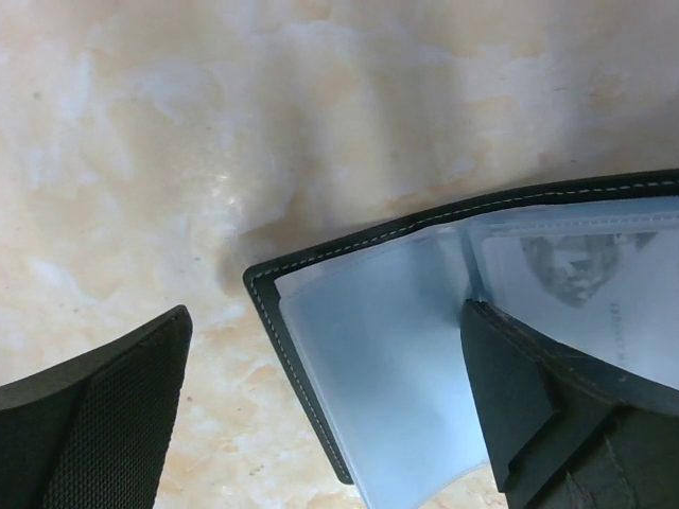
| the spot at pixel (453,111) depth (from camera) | 13 centimetres. |
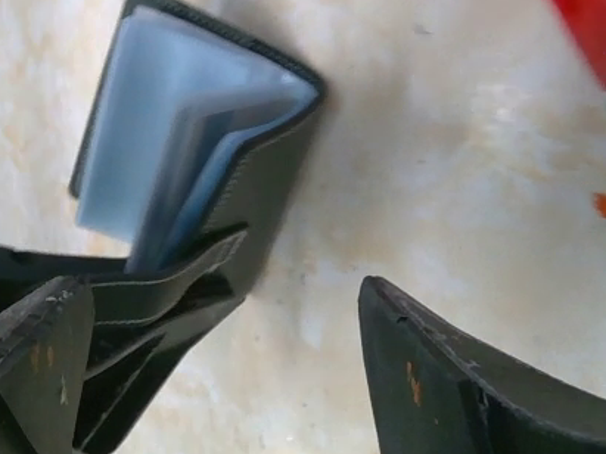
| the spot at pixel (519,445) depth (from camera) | 7 centimetres. |
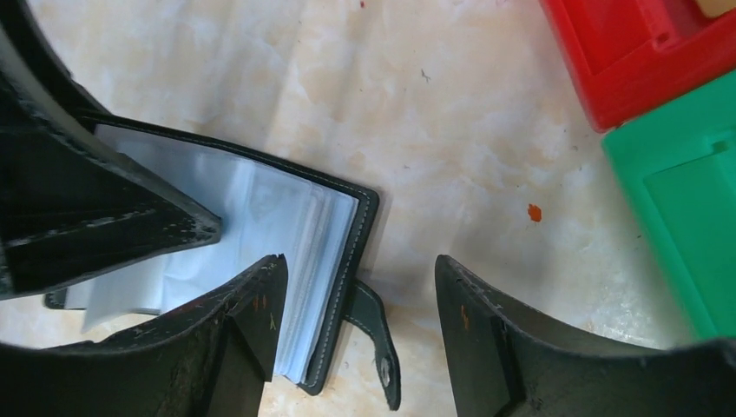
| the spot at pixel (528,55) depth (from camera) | 15 centimetres. |
